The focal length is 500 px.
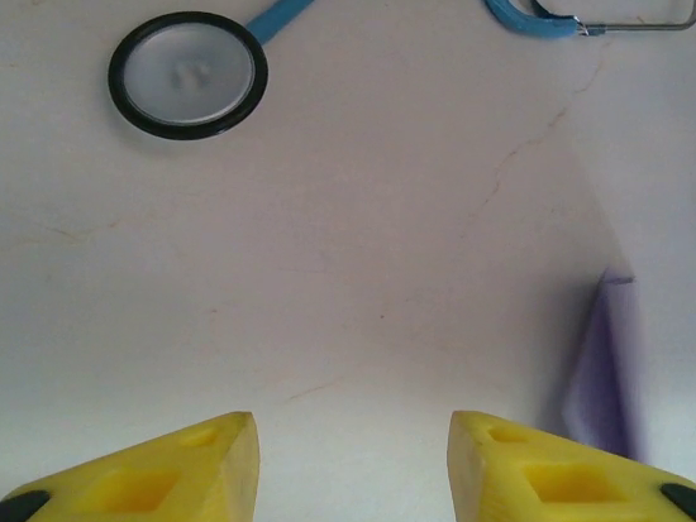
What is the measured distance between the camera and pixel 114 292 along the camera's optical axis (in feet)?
0.503

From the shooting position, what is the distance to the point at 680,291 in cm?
33.7

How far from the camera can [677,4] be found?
309 millimetres

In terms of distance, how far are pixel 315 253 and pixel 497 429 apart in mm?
117

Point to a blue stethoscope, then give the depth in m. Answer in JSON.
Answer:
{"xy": [189, 76], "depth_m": 0.153}

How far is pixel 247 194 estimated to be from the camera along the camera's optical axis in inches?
6.84

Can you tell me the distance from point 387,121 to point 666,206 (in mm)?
224

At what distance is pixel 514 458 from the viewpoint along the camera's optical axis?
0.236 feet

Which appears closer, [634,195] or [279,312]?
[279,312]

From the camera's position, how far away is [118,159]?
0.497 feet

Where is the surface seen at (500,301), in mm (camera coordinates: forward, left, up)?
(244, -74, -20)

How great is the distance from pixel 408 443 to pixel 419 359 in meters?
0.037

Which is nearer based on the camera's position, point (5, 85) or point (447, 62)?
point (5, 85)

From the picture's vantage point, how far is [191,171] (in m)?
0.163

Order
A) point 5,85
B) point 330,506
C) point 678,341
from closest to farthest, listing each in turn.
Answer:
1. point 5,85
2. point 330,506
3. point 678,341

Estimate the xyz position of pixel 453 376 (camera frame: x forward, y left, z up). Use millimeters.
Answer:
(231, -49, -53)

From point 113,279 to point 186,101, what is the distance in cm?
5.9

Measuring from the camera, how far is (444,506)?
0.233 meters
